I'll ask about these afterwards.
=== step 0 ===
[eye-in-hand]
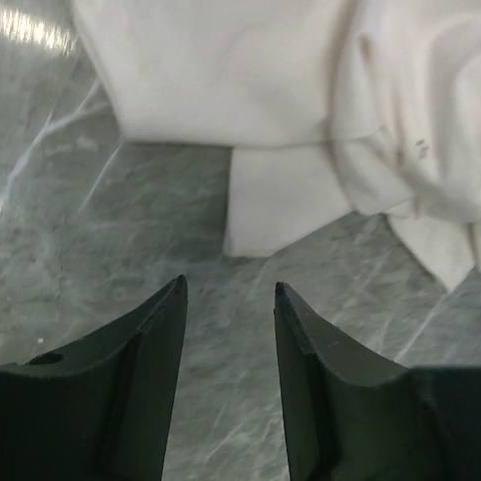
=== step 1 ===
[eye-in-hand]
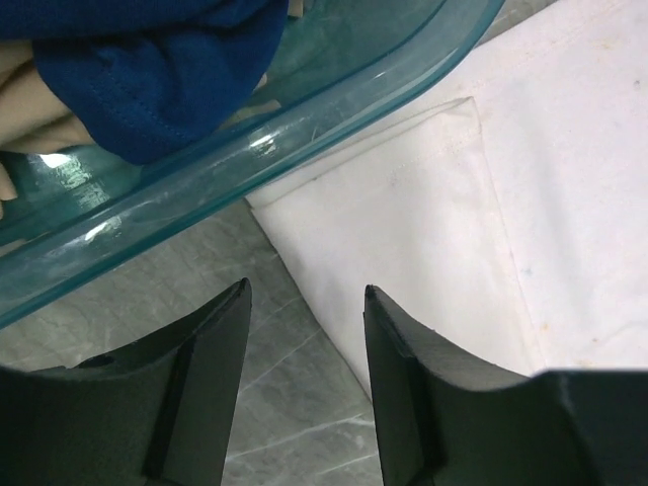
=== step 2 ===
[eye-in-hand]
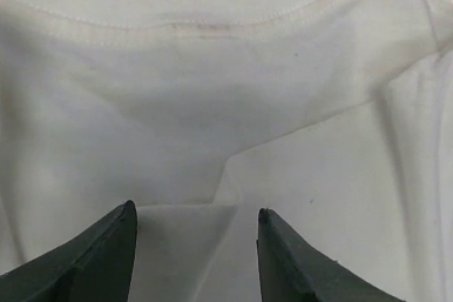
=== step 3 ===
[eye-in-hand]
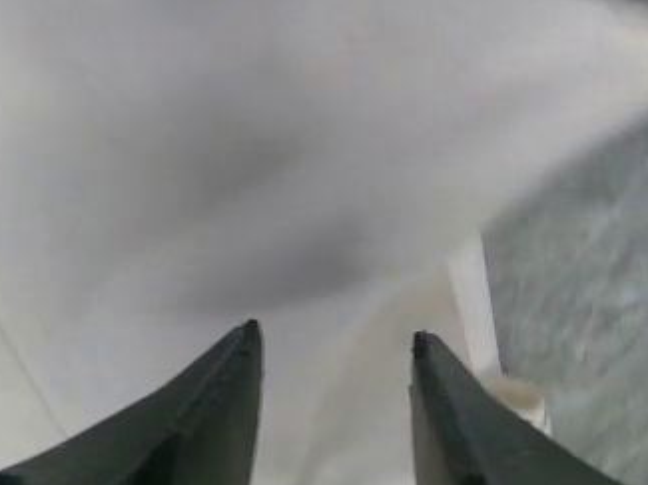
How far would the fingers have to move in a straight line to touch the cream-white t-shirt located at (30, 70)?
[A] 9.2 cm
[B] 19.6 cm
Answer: A
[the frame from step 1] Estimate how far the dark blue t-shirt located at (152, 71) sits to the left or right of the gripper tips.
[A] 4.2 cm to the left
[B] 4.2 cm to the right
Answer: A
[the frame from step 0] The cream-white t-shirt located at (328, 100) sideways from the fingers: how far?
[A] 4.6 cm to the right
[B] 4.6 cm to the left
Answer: A
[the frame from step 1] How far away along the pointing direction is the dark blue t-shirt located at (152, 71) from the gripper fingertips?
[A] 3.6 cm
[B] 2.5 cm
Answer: B
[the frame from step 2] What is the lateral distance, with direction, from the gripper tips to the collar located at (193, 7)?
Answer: 0.3 cm to the left.
